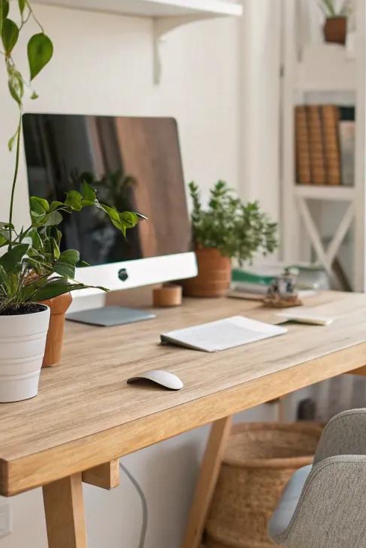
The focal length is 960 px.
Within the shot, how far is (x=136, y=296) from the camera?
2.48 metres

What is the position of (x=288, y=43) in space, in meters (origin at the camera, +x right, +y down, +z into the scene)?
(0.34, -0.73, 2.98)

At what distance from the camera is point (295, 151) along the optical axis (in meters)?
3.06

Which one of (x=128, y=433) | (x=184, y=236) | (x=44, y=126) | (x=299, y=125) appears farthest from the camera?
(x=299, y=125)

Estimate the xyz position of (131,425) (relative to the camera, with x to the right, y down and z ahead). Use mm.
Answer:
(-76, 221, 1435)

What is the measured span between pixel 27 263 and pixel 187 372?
0.37m

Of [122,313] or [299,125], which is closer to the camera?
[122,313]

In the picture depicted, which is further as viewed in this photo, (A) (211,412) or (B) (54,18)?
(B) (54,18)

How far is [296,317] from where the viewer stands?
2.21 metres

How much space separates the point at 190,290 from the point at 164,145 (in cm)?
40

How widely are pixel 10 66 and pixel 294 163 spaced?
1460mm

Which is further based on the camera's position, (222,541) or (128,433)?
(222,541)

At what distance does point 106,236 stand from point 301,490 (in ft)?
2.22

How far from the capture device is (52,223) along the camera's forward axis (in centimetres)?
160

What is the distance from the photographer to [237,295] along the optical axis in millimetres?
2499

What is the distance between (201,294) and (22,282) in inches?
38.9

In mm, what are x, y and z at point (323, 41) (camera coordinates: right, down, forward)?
(470, -778, 3140)

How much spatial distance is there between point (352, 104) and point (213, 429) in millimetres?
1219

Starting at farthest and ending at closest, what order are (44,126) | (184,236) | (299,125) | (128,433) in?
(299,125), (184,236), (44,126), (128,433)

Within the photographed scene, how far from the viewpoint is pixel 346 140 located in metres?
2.98

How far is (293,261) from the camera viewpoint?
313cm

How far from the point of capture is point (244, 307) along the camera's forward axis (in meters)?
2.38

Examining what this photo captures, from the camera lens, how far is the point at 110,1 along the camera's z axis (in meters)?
2.16
